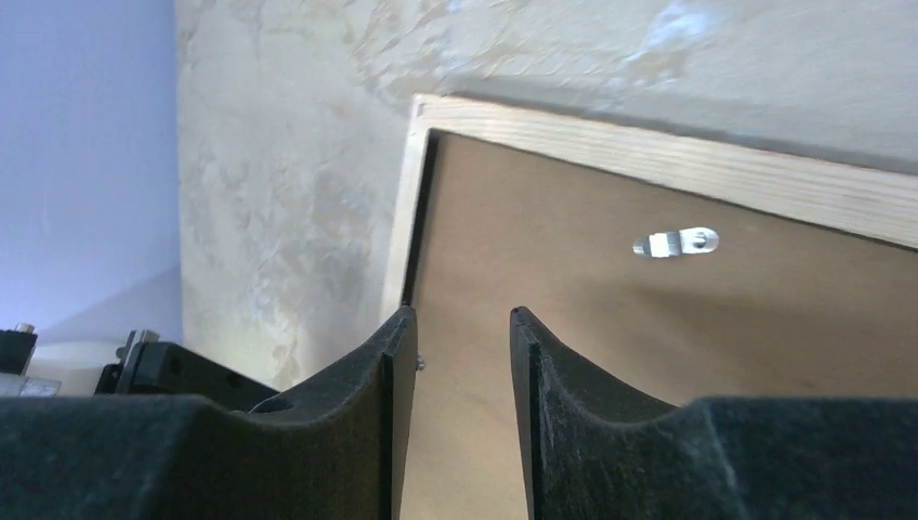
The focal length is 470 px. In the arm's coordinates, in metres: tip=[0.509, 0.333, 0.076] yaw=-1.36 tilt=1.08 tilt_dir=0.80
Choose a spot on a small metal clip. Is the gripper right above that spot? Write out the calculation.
Small metal clip: pixel (693, 241)
Spot straight below the gripper: (558, 299)
Error right in the image ≈ 0.052 m
Error up in the image ≈ 0.024 m
Image right, in the arm's axes = (cos(yaw), sin(yaw)) = (cos(-1.36), sin(-1.36)) = (0.209, -0.978)
Image up, in the arm's axes = (-sin(yaw), cos(yaw)) = (0.978, 0.209)
Move = error right × image right + error up × image up = 0.052 × (0.209, -0.978) + 0.024 × (0.978, 0.209) = (0.034, -0.046) m
Target = tip + move = (0.509, 0.333) + (0.034, -0.046) = (0.543, 0.287) m
Distance to move = √(0.034² + (-0.046)²) = 0.057 m
Lined up (within 0.02 m)? 0.057 ≥ 0.02, so no
